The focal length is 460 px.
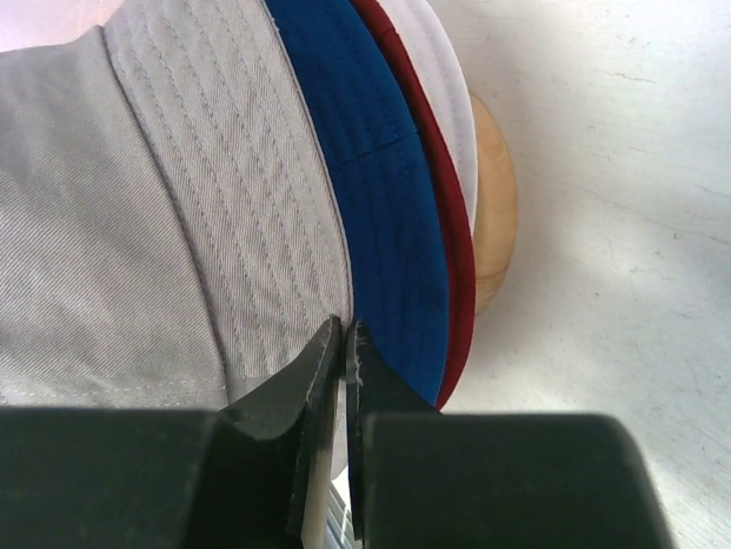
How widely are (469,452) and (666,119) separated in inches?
7.07

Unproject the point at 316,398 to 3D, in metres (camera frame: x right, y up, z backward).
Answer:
(-0.009, -0.023, -0.084)

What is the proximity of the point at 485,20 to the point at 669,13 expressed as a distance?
0.088 m

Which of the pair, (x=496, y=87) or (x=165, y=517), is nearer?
(x=165, y=517)

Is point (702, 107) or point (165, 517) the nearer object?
point (165, 517)

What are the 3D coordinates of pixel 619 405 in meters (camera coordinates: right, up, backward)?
(0.110, -0.057, -0.197)

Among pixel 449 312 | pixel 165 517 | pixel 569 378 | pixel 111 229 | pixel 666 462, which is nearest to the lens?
pixel 165 517

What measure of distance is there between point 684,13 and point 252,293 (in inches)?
6.78

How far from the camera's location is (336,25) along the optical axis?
14.5 centimetres

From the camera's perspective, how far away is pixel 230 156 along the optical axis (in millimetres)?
145

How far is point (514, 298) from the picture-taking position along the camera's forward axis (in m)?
0.238

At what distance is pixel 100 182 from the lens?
0.465 feet

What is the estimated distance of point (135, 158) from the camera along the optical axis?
0.471ft

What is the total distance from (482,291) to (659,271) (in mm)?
86

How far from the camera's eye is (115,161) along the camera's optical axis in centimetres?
14.3

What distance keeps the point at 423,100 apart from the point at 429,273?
0.186 feet

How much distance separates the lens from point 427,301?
0.163 metres

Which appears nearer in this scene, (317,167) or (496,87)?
(317,167)

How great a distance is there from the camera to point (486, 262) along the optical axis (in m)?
0.230

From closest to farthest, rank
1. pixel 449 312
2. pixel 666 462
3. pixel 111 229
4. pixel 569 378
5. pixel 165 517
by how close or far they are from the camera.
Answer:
1. pixel 165 517
2. pixel 111 229
3. pixel 449 312
4. pixel 666 462
5. pixel 569 378

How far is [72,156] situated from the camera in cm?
14.2

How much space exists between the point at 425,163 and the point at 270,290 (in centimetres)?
6.5

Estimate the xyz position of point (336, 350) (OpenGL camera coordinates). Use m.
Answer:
(-0.007, -0.019, -0.113)
